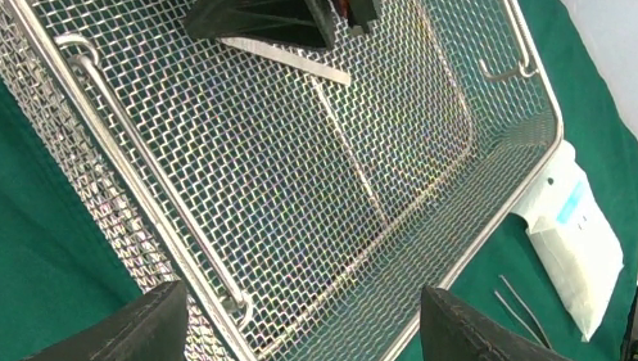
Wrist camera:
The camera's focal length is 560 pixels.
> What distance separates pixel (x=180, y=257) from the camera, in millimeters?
202
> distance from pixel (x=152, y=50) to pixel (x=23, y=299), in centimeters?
14
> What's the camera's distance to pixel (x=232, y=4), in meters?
0.27
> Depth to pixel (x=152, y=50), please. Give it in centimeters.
29
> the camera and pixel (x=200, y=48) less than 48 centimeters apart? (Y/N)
Y.
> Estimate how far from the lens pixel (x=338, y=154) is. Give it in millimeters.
367
